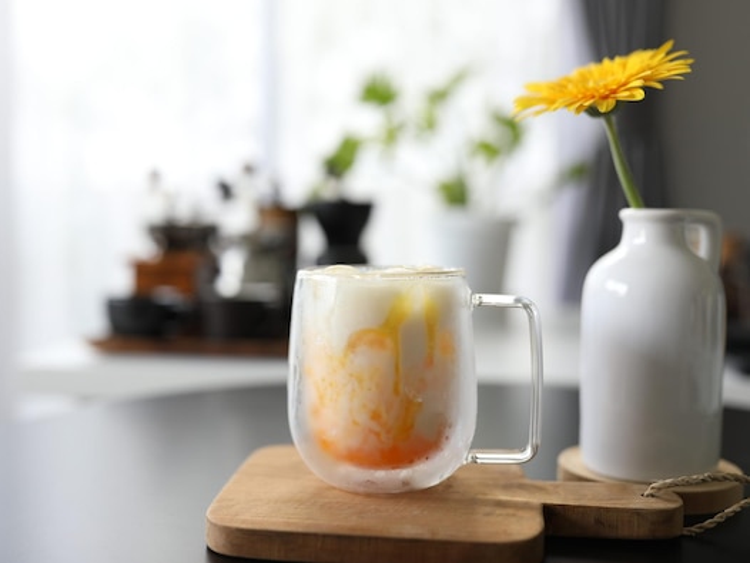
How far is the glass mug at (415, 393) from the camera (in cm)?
61.9
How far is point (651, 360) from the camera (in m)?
0.683
